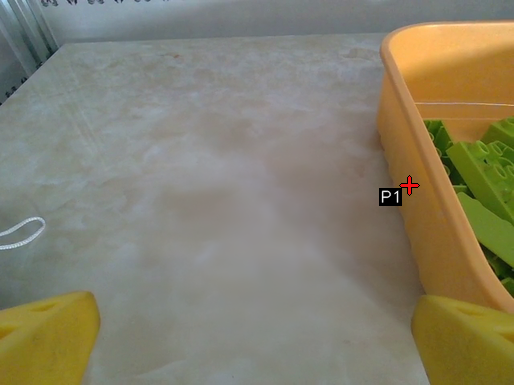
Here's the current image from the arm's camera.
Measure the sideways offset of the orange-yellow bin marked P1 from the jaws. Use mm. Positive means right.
83

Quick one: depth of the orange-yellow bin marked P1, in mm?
167

